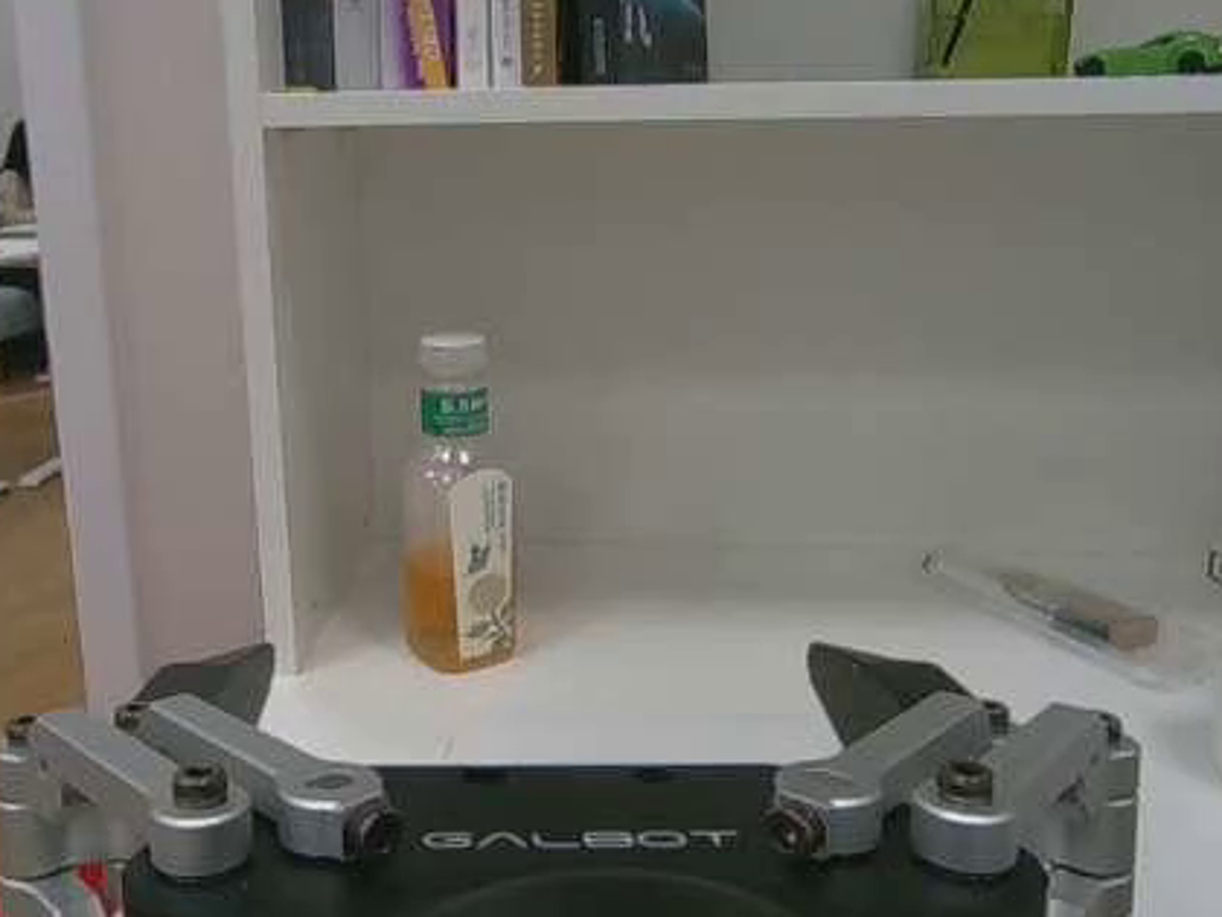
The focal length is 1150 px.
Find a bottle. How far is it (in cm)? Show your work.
Location: (458, 502)
Opposite edges: (451, 333), (462, 670)
Span in pixels = sqrt((462 - 451)^2 + (670 - 333)^2) = 337 px
Physical span ≈ 20.5 cm
Depth = focal length * physical span / span in pixels = 1150 * 20.5 / 337 = 70.0 cm
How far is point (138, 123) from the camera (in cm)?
88.1
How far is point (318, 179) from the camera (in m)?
0.751
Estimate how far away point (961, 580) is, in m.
0.804
